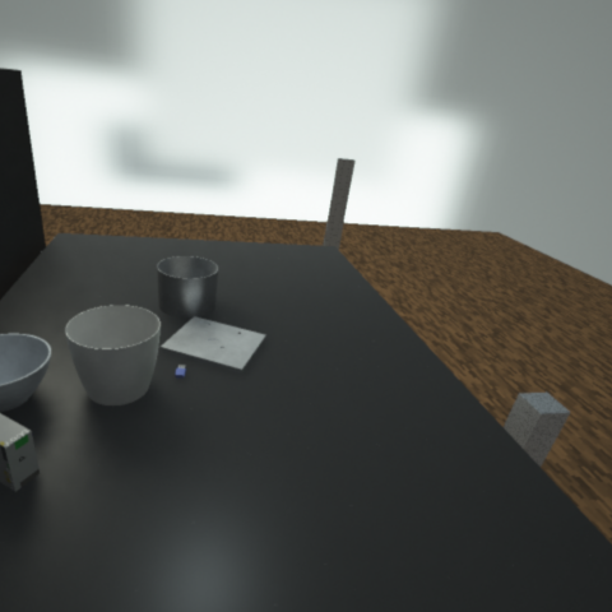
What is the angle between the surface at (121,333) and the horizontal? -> 81°
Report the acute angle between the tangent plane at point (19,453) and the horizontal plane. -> 90°
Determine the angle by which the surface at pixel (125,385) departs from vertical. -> 12°
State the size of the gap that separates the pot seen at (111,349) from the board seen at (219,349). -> 7.2 centimetres
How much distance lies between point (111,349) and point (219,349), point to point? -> 26.2 centimetres
